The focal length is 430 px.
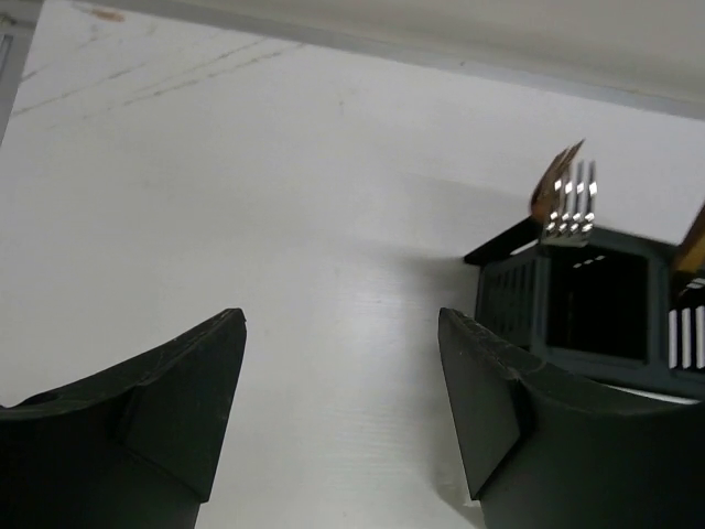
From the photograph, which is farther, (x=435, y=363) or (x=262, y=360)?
(x=435, y=363)

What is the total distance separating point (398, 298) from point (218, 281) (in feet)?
0.531

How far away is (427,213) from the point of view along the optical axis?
42.4 cm

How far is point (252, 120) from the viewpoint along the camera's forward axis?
41.5cm

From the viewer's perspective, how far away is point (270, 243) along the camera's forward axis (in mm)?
392

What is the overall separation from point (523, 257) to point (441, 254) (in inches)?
4.18

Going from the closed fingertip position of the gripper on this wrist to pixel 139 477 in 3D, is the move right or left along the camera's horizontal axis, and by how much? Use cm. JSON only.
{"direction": "left", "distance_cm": 3.4}

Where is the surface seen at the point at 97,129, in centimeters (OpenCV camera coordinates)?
(-23.5, -12.9, 38.9)

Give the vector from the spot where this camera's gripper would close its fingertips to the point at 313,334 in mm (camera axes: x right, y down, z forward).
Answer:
(-31, 40, 231)

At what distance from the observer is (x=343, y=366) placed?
37.9 cm

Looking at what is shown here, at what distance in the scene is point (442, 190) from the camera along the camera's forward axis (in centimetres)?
43.2

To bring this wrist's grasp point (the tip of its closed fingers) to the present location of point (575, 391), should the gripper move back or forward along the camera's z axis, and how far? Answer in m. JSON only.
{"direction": "back", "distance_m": 0.075}

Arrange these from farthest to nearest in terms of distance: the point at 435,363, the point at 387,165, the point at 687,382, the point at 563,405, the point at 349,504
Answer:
the point at 387,165 → the point at 435,363 → the point at 349,504 → the point at 687,382 → the point at 563,405

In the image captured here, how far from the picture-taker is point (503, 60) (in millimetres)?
493

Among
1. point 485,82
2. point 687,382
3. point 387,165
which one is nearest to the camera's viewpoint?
point 687,382

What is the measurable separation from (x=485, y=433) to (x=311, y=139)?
371mm

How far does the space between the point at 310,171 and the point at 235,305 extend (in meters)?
0.145

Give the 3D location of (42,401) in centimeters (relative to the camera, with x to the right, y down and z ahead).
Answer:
(-5.3, 2.2, 7.2)

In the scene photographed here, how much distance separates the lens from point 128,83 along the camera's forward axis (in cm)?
40.3

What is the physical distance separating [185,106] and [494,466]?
1.376 feet

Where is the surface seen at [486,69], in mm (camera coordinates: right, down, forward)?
(148, -227, 485)

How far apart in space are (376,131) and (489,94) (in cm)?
14.0

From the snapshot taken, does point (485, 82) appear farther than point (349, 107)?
Yes

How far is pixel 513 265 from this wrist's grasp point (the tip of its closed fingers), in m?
0.227

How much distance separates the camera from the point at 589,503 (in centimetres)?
6.0

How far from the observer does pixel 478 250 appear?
390 mm
